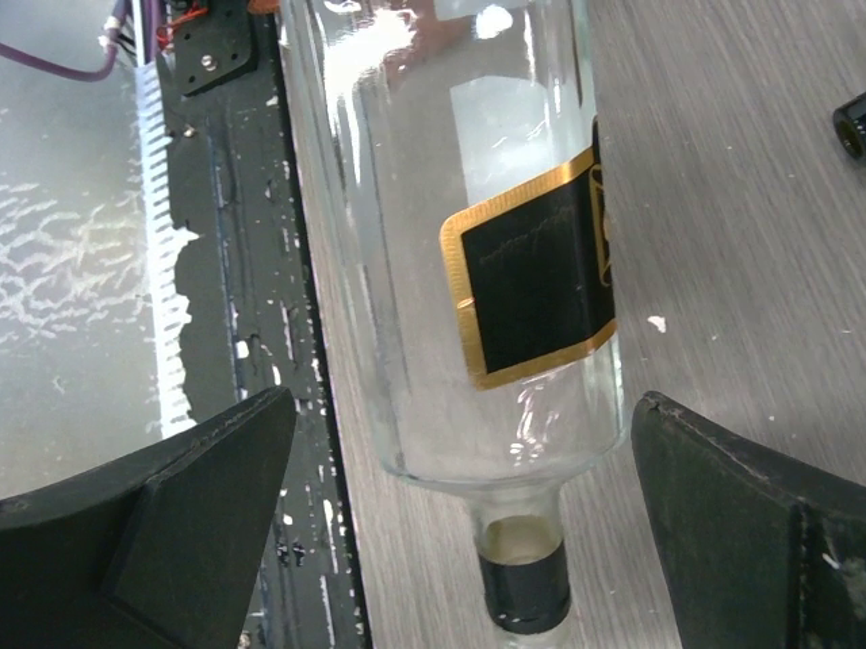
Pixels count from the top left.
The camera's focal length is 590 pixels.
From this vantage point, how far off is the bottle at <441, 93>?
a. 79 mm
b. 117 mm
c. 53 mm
b.
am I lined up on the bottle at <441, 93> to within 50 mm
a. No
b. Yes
a.
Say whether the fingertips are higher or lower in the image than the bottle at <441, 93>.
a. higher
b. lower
b.
